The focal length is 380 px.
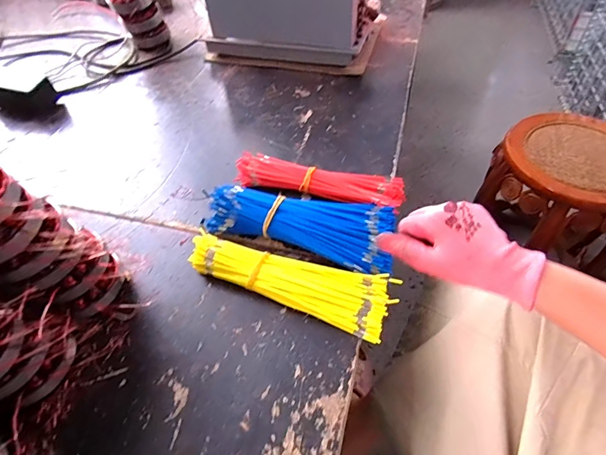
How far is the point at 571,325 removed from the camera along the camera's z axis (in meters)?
0.323

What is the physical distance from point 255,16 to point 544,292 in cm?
69.6

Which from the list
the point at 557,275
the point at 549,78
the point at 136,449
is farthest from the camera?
the point at 549,78

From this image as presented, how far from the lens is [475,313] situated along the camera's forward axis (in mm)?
431

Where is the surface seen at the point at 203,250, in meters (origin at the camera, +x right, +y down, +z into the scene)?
(-0.117, 0.027, 0.455)

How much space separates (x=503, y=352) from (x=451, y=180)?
973 mm

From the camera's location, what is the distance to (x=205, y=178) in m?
0.582

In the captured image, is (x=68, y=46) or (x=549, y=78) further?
(x=549, y=78)

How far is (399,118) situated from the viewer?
0.647 meters

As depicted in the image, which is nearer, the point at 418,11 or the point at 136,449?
the point at 136,449

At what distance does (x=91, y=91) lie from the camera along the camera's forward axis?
0.780 metres

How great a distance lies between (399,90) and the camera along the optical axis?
702mm

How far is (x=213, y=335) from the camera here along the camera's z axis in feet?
1.388

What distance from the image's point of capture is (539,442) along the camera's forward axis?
363mm

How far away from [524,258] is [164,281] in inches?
15.59

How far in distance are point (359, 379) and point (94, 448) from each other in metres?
0.466

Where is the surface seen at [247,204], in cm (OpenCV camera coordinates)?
(-7.1, -2.9, 48.8)

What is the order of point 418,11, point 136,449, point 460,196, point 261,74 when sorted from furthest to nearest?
point 460,196 > point 418,11 > point 261,74 > point 136,449

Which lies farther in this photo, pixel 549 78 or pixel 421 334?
pixel 549 78

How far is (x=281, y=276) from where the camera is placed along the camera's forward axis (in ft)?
1.426

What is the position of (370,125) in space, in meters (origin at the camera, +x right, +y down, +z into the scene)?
(0.116, -0.175, 0.642)

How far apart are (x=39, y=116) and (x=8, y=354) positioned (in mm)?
570

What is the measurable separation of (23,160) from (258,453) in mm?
622
